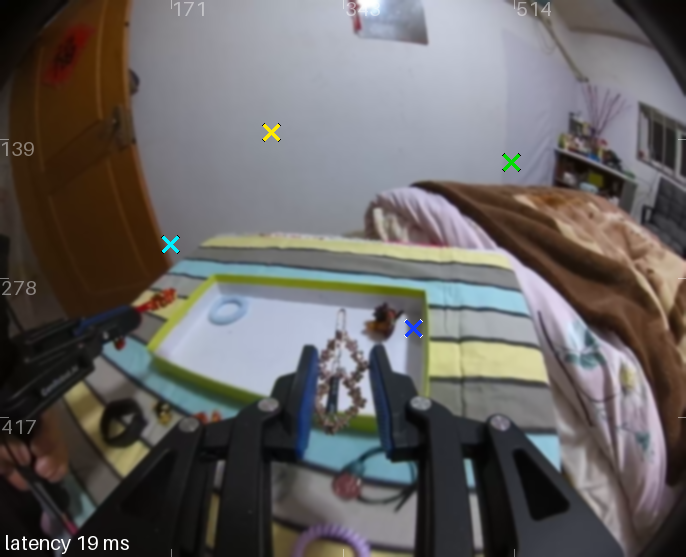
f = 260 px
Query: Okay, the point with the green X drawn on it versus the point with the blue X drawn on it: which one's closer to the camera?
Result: The point with the blue X drawn on it.
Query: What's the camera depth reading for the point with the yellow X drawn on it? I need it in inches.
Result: The depth is 41.8 inches.
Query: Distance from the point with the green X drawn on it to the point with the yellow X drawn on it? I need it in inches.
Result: I'd say 61.8 inches.
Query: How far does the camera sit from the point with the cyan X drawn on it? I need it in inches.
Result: Around 48.9 inches.
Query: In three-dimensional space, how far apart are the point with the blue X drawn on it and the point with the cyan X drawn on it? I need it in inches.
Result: Just about 56.9 inches.
